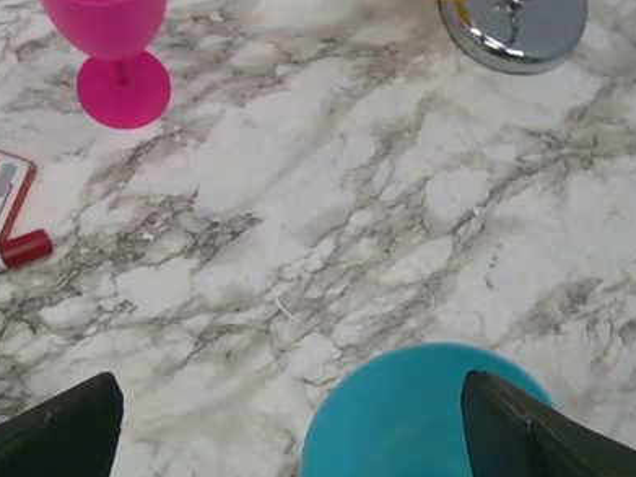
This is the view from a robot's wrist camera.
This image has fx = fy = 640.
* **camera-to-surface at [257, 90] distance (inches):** 22.0
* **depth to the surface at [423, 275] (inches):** 21.1
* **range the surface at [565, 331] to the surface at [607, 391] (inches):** 2.5
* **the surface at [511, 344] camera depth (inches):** 21.0
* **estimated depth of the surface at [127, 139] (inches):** 20.6
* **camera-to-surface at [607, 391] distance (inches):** 21.1
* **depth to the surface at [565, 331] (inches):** 21.5
